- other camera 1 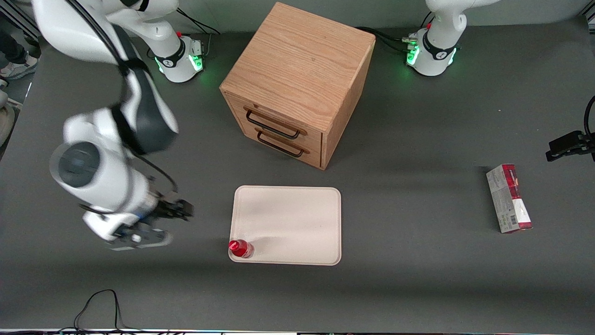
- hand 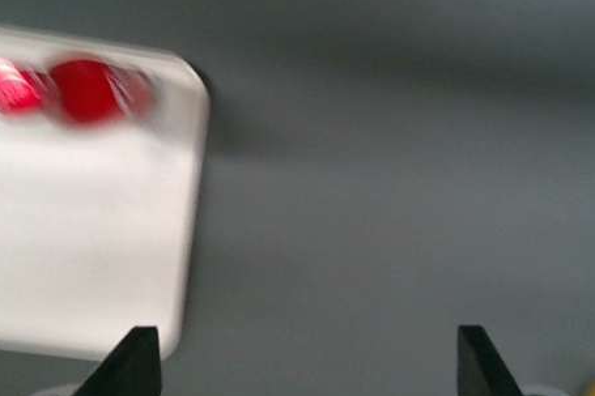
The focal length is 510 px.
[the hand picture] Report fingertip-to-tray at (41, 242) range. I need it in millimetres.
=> 369 millimetres
